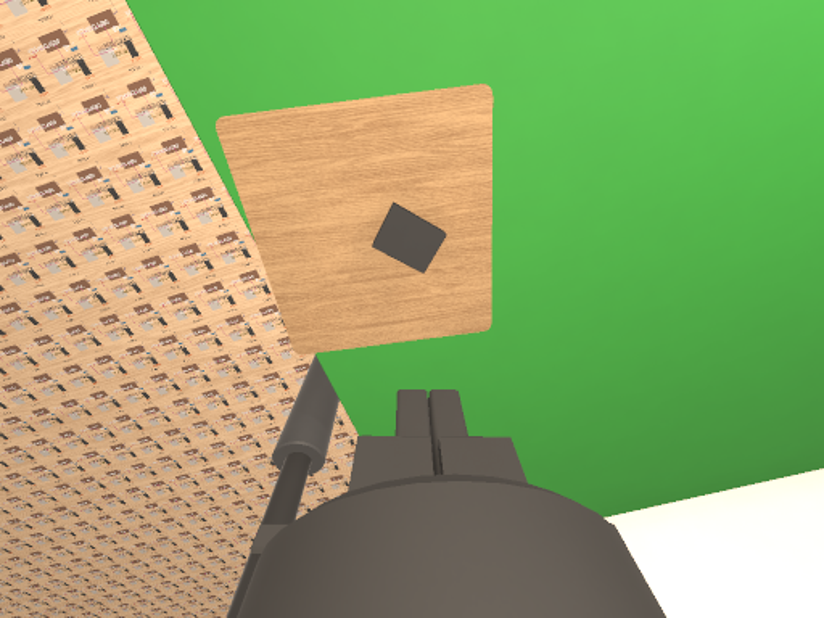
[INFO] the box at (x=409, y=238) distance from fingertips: 25.3 centimetres
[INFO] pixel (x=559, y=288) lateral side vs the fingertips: right
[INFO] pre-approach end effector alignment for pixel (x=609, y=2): 19.0 centimetres to the right and 22.3 centimetres up
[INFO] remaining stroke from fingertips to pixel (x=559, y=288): 28.8 centimetres
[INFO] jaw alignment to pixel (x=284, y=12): 12.1 centimetres to the left and 21.0 centimetres up
